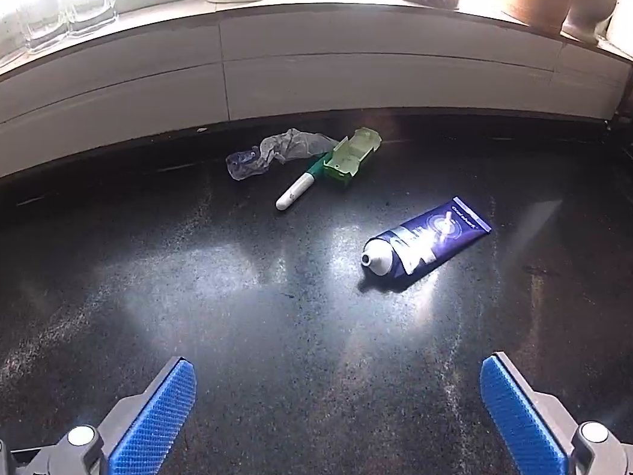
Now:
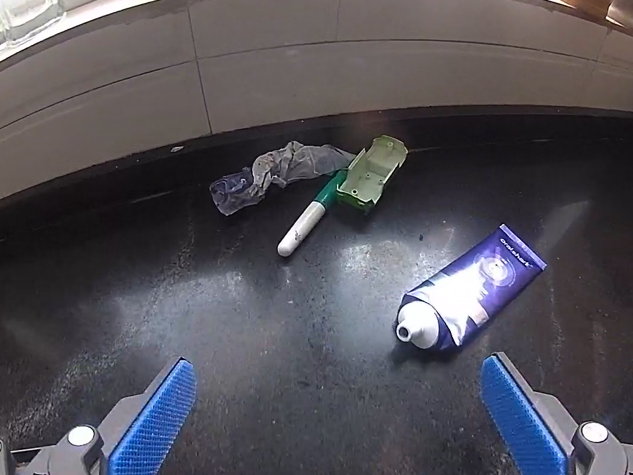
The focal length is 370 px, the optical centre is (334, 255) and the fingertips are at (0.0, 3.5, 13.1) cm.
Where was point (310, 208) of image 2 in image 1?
[303, 177]
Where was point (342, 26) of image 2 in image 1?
[337, 42]
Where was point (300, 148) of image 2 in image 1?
[298, 133]
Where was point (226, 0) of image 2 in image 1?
[248, 19]
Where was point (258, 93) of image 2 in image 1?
[268, 90]
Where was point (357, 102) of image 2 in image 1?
[346, 101]
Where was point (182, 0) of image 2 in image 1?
[214, 16]
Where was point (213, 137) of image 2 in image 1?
[231, 123]
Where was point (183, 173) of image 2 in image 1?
[205, 149]
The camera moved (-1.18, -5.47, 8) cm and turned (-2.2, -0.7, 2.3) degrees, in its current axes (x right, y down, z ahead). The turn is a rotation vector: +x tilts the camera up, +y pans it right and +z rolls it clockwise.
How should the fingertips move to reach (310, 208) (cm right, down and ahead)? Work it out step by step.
Same point in image 1: (303, 177)
Lens distortion: small
Without the rotation = (303, 177) rotated by (2.2, 0.7, -2.3) degrees = (304, 163)
Shift in y = 163 - 208 = -45 px
Pixels from centre = 163 - 255 = -92 px
Depth = (focal length * move down - pixels from centre * move ahead) / shift = (370 * (-5.47) - (-92) * 8) / (-45) = (-2023.9 - (-736)) / (-45) = -1287.9 / (-45) = 28.6 cm
Right of the camera = (x - centre x) * depth / focal length = (310 - 334) * 28.6 / 370 = -1.9 cm
Down from the camera = (y - centre y) * depth / focal length = (208 - 255) * 28.6 / 370 = -3.6 cm
Offset = (right, down, depth) - fingertips = (-1.9, -3.6, 28.6) - (0.0, 3.5, 13.1) = (-1.9, -7.1, 15.5) cm
Would closing now pinch that exact spot? no
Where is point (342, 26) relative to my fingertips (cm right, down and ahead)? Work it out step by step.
Same point in image 1: (337, 42)
Lens distortion: too large to triangulate
Depth: about 25.5 cm
Right of the camera: about 0.6 cm
Down from the camera: about -18.3 cm
Offset = (right, down, depth) - fingertips = (0.6, -18.3, 25.5) - (0.0, 3.5, 13.1) = (0.6, -21.8, 12.4) cm
Would closing now pinch that exact spot? no
